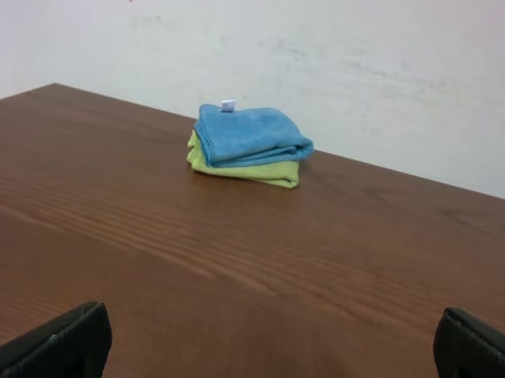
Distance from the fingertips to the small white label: 45 cm.
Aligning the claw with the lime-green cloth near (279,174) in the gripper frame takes 1 cm to the right and 11 cm down.
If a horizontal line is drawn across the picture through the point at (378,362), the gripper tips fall above it.
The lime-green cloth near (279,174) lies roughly 39 cm from the fingertips.
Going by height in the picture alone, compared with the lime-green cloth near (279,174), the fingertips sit lower.
